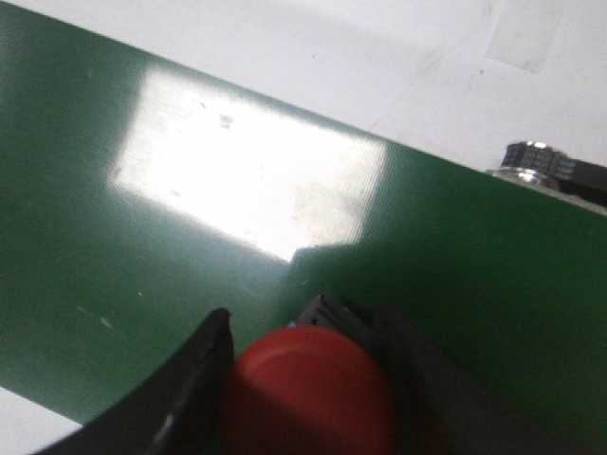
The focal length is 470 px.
what is distance of the spot at pixel 113,132 to the camera
(a) 8 inches
(b) 21 inches
(c) 13 inches
(d) 5 inches
(a) 8 inches
Of the spot at pixel 300,60 and the spot at pixel 117,114, which has the smaller depth?
(a) the spot at pixel 300,60
(b) the spot at pixel 117,114
(b) the spot at pixel 117,114
is the camera less than 3 inches away from the spot at pixel 321,371
(a) No
(b) Yes
(a) No
